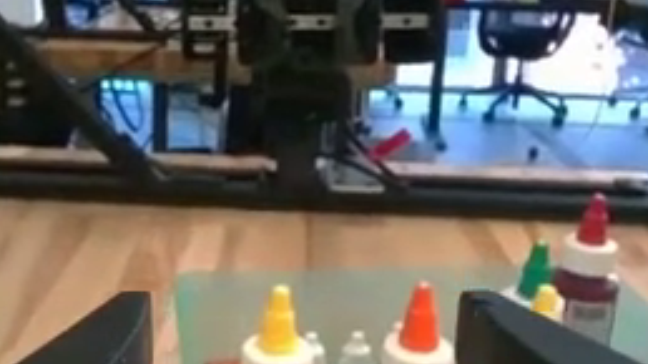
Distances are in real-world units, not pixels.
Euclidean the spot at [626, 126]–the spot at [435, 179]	375 centimeters
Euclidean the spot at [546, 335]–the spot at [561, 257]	37 centimeters
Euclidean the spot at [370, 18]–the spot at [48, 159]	40 centimeters
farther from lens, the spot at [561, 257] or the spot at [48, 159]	the spot at [48, 159]
